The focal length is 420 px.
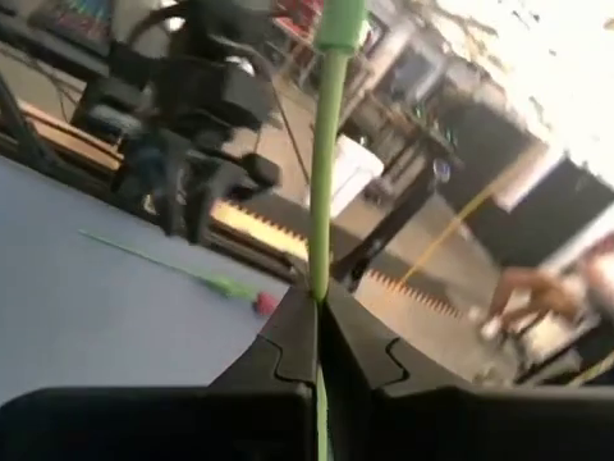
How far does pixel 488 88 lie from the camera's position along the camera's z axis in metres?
4.773

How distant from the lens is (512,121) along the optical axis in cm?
475.4

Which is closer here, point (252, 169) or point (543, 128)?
point (252, 169)

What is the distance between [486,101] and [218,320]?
4964 mm

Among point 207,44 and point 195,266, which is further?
point 195,266

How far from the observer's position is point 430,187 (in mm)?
2636

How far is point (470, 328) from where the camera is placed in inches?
147.16

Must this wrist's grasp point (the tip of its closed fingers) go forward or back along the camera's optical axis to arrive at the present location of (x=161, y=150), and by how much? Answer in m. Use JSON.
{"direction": "forward", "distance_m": 0.216}

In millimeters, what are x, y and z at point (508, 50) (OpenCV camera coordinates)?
(2209, -1983, 4702)

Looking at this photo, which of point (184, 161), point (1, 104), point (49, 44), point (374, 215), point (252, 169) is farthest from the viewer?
point (374, 215)

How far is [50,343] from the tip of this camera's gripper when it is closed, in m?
0.429

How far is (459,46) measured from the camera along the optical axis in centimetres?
490.7

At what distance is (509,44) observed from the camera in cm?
468.3

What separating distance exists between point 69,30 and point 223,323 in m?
0.738

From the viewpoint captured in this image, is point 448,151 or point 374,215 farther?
point 448,151

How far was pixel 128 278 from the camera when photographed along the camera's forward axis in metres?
0.557

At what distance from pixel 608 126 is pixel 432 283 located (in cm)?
246.1

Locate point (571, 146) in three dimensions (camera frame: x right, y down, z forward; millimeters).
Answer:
(2830, -902, 4632)

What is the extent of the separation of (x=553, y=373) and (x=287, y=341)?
355.2cm

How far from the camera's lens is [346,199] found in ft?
11.794

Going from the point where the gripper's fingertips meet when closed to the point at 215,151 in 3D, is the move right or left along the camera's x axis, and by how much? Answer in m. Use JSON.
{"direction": "left", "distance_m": 0.085}

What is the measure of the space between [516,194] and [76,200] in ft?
17.032

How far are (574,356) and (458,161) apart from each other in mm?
2754

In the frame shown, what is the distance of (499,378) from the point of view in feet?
10.311

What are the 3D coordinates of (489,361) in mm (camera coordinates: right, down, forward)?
(1469, 1063, 3440)

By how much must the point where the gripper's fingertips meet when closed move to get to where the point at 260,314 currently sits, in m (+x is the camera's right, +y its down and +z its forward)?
(-0.081, 0.119, 0.570)

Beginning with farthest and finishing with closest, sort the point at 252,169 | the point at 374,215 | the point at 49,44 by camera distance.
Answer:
the point at 374,215
the point at 49,44
the point at 252,169
